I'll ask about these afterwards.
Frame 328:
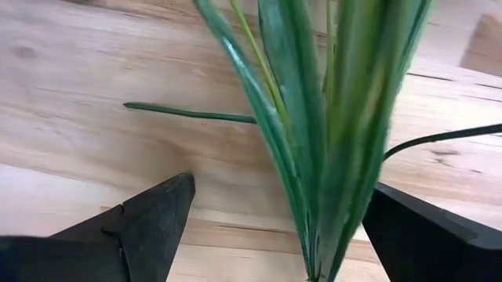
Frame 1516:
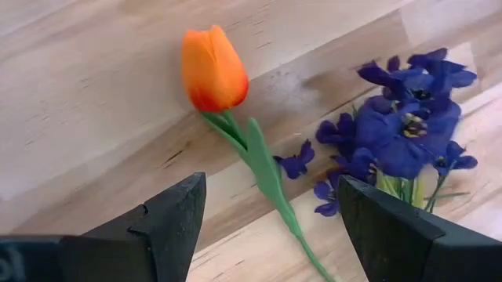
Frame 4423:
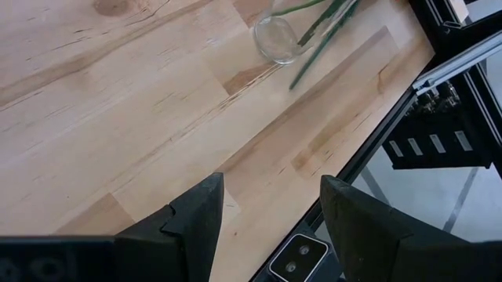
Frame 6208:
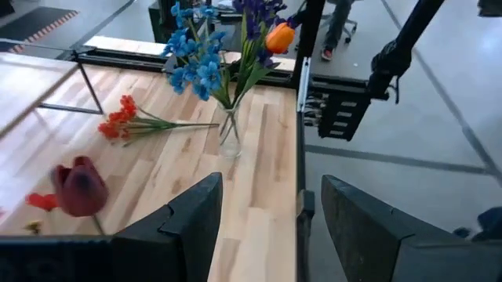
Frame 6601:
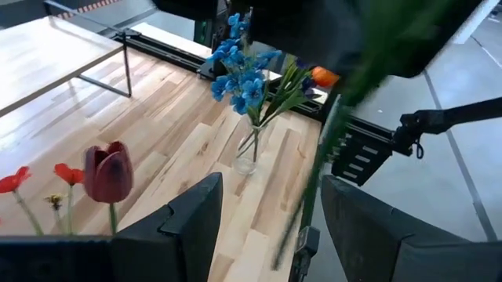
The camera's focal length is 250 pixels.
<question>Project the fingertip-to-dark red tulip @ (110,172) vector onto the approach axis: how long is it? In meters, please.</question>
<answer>0.067 metres</answer>
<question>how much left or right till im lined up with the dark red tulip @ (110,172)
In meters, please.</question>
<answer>0.113 metres to the left</answer>
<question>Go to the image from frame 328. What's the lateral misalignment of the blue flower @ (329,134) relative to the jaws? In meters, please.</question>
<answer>0.018 metres to the right</answer>
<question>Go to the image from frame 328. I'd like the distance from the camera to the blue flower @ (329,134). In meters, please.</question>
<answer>0.091 metres</answer>
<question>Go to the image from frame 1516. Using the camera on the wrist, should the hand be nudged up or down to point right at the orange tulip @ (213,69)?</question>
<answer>Up</answer>
